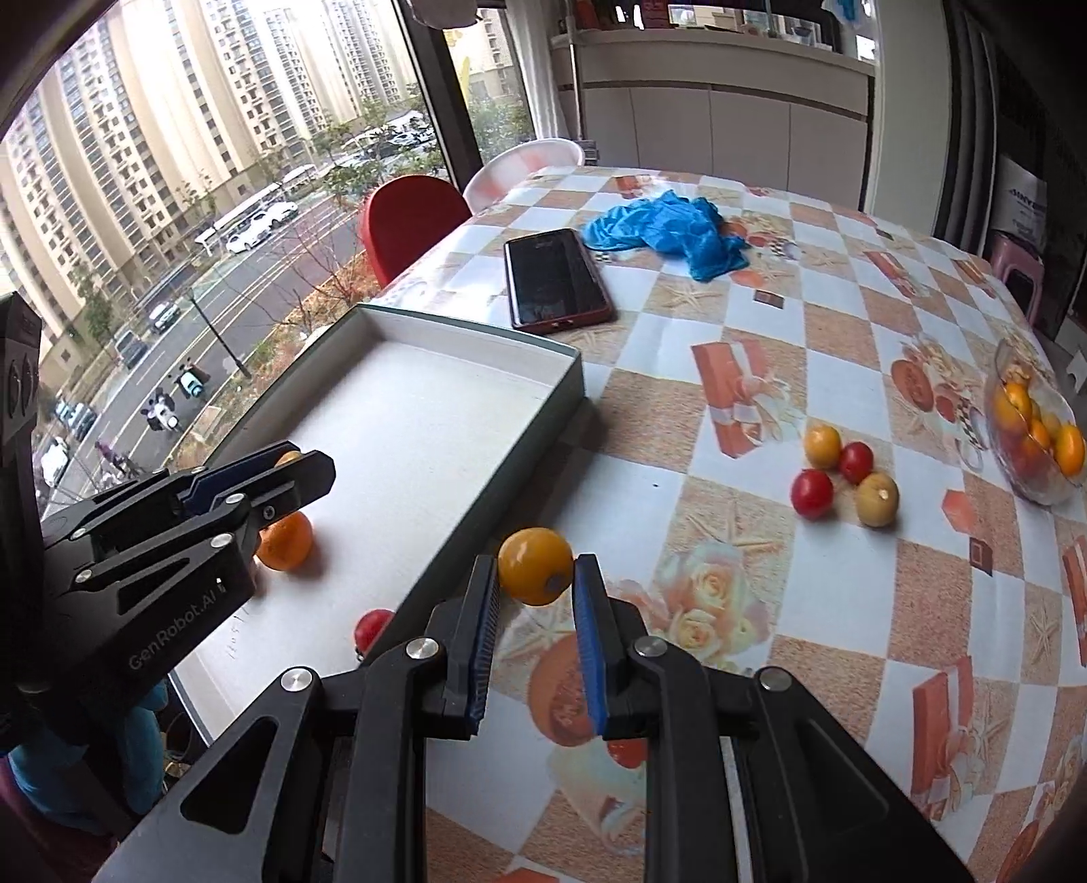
If I exchange the positions of the orange fruit seen at (285, 539) and the crumpled blue glove, which way does the crumpled blue glove travel in this photo, right or left? -> Left.
Does the orange fruit seen at (285, 539) fall inside the right half of the frame? -> No.
Is it false that the crumpled blue glove is closer to the camera than the red tomato seen at (372, 627)? -> Yes.
On a centred gripper, which side is a bumper pad against the red tomato seen at (372, 627) least needed, left or right? -> Right.
If the arm drove the camera straight at either of the round yellow tomato seen at (536, 565) or the dark phone at the same speed, which would leave more time to stop before impact? -> The dark phone.
Which side of the red tomato seen at (372, 627), left or right in the camera view, faces away from the crumpled blue glove? -> Left.
